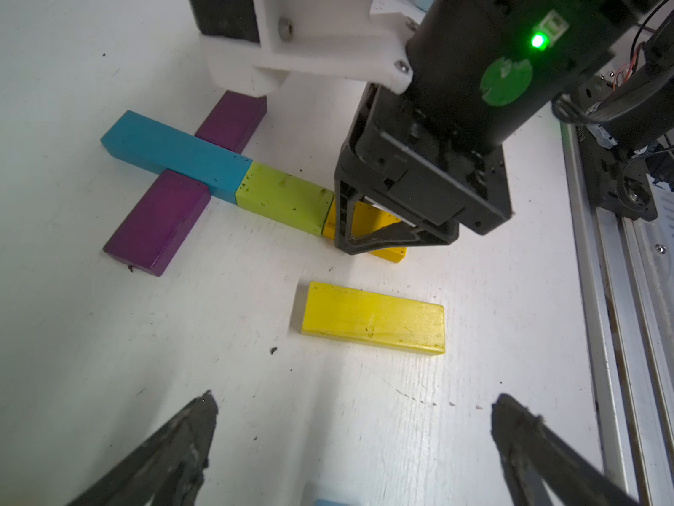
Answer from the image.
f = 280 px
distance from the long block @ (277, 195) to the yellow block @ (345, 313) is roughly 8.6 cm
distance from the purple bar @ (145, 241) to the blue block @ (145, 143) is roughly 6.8 cm
Measured across, the blue block @ (145, 143) comes to 2.8 cm.
The long block @ (277, 195) measures 3.1 cm across.
